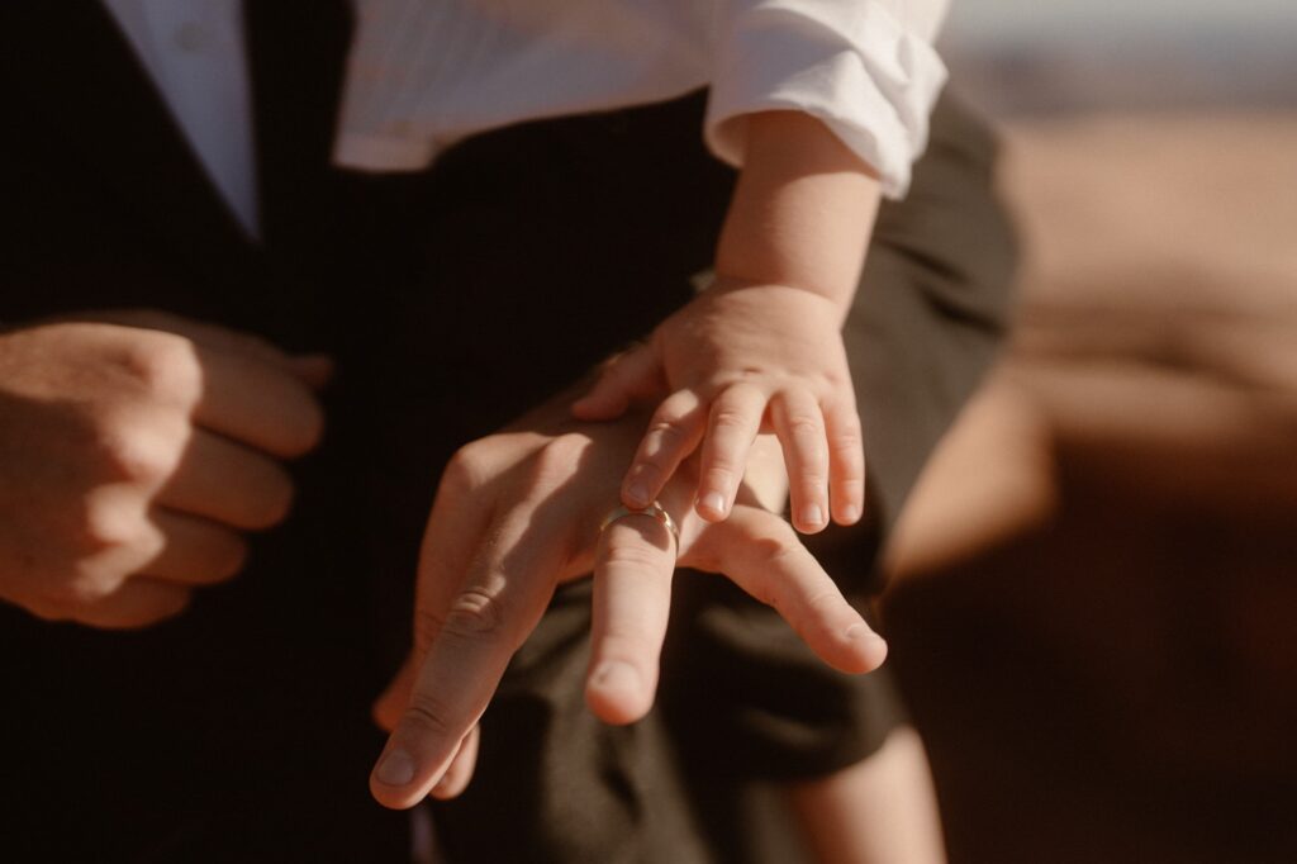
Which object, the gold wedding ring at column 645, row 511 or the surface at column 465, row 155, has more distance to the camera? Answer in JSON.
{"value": "surface at column 465, row 155"}

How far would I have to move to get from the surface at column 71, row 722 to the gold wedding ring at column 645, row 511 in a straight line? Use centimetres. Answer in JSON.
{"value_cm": 25.5}

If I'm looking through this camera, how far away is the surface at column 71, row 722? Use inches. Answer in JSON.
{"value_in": 24.5}

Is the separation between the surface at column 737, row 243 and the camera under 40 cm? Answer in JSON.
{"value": false}

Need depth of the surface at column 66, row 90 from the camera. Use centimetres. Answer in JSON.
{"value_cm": 60.0}

